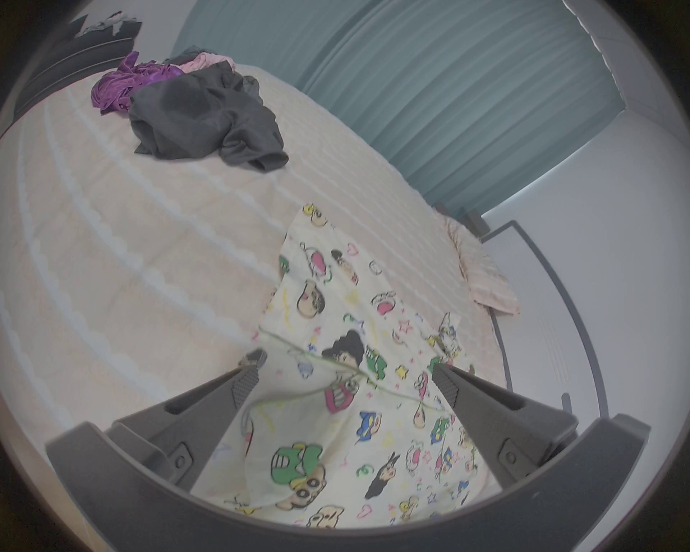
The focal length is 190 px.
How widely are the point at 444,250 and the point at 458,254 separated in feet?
0.590

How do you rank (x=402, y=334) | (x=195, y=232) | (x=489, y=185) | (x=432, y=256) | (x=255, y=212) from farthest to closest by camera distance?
(x=489, y=185)
(x=432, y=256)
(x=402, y=334)
(x=255, y=212)
(x=195, y=232)

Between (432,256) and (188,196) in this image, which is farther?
(432,256)

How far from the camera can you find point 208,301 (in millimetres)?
149

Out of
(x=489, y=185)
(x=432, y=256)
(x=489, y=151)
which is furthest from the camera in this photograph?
(x=489, y=185)

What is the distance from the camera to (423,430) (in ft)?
0.721

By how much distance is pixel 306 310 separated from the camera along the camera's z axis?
0.195 metres

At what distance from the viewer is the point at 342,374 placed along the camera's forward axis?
0.190 m

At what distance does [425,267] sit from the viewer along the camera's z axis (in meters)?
0.521

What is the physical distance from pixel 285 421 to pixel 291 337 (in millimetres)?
80

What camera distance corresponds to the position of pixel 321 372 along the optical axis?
0.583 feet

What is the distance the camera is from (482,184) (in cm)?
122.6

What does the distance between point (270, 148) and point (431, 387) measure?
475 millimetres

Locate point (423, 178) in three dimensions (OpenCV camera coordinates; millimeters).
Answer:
(631, -769, 1303)

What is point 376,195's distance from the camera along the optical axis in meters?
0.550

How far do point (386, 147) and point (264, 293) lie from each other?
1.437 m

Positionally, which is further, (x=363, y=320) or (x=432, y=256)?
(x=432, y=256)

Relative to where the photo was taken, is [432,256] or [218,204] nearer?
[218,204]

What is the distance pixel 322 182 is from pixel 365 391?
0.395 meters

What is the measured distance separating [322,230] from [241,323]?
7.02 inches

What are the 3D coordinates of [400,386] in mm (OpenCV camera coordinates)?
(81, 157, 235)

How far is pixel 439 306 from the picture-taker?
18.02 inches

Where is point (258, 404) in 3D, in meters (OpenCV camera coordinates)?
(-0.073, 0.110, 0.131)
